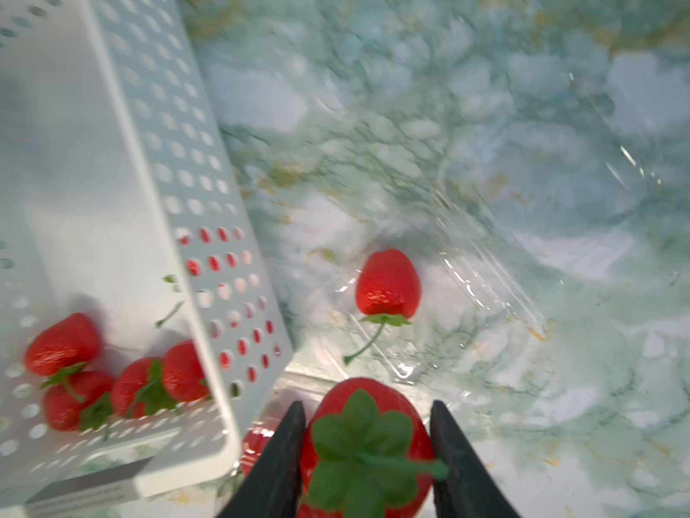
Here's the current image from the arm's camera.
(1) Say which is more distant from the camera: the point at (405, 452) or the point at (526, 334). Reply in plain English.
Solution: That's the point at (526, 334).
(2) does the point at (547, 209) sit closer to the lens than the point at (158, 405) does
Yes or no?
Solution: Yes.
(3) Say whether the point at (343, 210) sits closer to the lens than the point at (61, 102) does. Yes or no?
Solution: Yes.
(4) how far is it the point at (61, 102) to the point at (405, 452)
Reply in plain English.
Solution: I'd say 33.1 cm.
